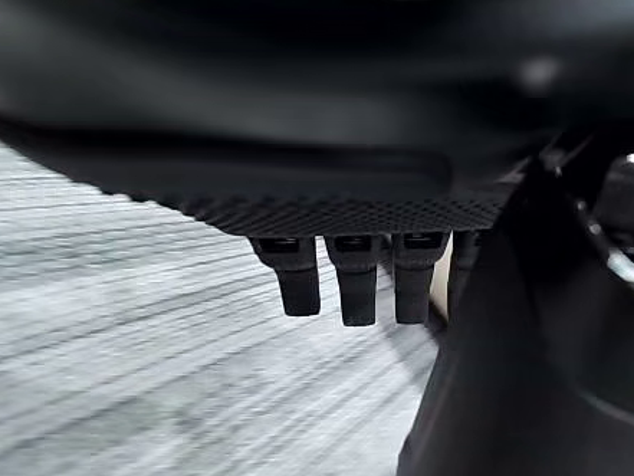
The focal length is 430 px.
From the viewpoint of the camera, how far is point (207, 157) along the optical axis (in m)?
0.07

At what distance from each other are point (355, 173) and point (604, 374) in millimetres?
45

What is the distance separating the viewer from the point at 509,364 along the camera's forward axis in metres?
0.06

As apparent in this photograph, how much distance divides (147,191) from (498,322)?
5.7 cm

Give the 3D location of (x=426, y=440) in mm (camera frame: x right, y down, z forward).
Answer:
(18, 34, 69)

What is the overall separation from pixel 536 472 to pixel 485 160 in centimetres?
4.5

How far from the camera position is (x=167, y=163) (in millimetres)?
66

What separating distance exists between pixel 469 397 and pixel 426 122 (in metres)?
0.04

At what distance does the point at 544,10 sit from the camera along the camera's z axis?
46mm

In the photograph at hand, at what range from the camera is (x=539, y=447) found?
5.4cm

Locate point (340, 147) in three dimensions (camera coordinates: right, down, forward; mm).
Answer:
(3, -13, 64)

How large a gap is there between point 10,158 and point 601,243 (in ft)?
1.10

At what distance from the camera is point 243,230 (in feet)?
0.32

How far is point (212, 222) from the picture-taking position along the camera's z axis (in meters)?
0.09

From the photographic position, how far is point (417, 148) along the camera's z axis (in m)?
0.06

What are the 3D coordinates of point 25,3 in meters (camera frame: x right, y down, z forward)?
(-0.032, -0.026, 0.056)

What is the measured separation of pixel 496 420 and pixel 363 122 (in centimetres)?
4.6

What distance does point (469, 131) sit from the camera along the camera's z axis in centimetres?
5.7
